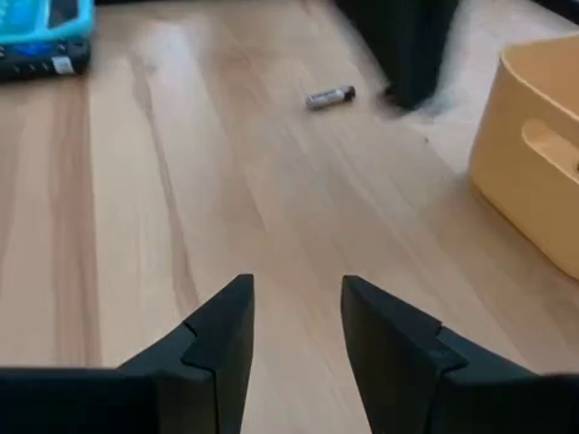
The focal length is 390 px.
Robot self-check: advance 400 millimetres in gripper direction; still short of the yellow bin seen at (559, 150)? no
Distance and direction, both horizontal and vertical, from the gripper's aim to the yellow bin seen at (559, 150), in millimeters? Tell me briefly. The offset is 203 millimetres right and 4 millimetres up.
